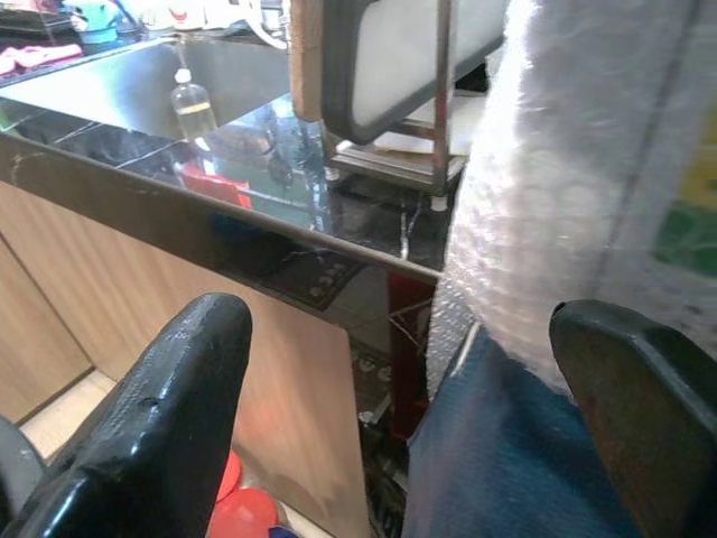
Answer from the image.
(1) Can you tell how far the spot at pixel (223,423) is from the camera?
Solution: approx. 7.8 cm
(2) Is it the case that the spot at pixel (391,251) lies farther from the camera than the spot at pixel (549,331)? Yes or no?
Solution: yes
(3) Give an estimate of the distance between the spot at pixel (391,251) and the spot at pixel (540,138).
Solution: approx. 25.0 cm
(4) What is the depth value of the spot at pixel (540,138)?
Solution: approx. 9.1 cm
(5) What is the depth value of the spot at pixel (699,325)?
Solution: approx. 8.4 cm
